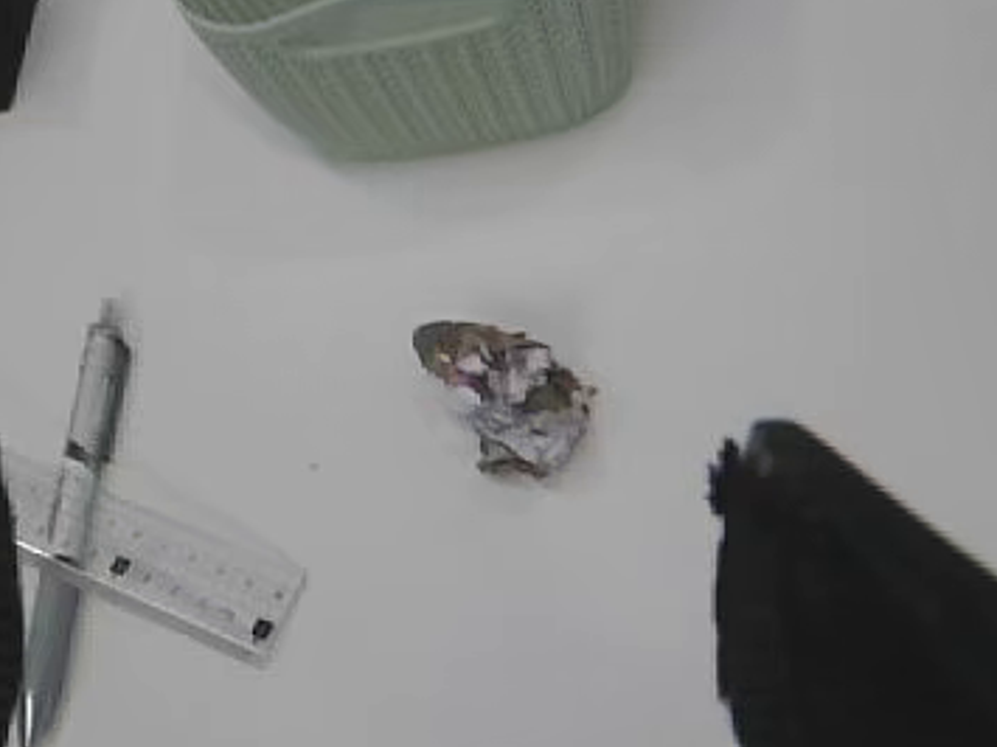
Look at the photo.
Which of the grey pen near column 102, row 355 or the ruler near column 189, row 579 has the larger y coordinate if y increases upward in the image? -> the grey pen
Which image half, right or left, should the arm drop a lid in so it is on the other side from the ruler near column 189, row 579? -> right
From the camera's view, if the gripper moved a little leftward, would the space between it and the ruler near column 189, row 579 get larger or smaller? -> smaller
